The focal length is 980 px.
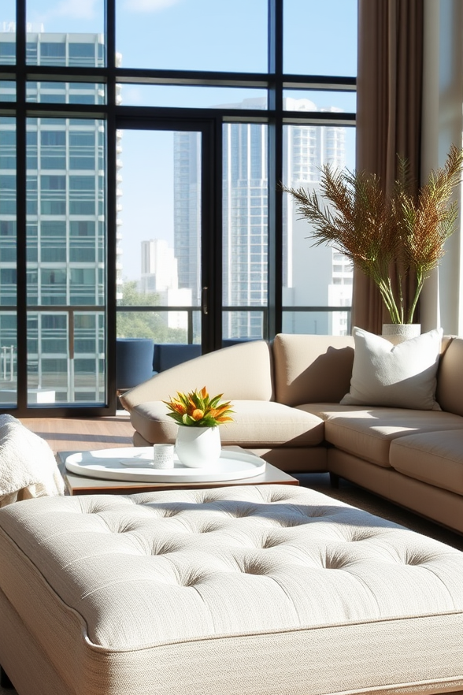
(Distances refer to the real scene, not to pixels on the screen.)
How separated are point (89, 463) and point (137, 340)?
4.36 metres

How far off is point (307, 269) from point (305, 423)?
342 cm

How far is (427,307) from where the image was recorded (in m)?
7.05

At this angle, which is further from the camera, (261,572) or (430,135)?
(430,135)

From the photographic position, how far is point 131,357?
7.68 m

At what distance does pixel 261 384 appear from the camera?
206 inches

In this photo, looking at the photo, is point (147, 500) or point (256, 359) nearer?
point (147, 500)

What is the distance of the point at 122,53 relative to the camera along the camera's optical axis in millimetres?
7567

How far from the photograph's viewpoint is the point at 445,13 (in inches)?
273

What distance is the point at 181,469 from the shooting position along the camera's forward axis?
128 inches

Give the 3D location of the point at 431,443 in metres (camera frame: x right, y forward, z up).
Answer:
(0.75, 3.67, -0.36)

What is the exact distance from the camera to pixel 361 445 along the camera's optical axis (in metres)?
4.21

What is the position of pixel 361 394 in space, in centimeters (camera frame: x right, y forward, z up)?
(66, 498, -24)

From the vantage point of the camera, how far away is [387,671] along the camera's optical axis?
5.08 ft

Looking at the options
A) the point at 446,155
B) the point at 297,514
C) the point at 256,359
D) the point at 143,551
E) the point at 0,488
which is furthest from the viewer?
the point at 446,155

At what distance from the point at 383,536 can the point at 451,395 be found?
295cm

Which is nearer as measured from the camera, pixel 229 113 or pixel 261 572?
pixel 261 572

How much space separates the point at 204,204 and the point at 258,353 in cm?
285

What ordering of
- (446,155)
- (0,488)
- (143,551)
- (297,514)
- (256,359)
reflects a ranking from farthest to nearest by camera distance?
(446,155), (256,359), (0,488), (297,514), (143,551)

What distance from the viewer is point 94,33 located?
7490 mm

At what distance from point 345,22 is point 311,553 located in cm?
673

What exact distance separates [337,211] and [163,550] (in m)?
5.35

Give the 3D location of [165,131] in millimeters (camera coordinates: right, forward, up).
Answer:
(-521, 7751, 1702)
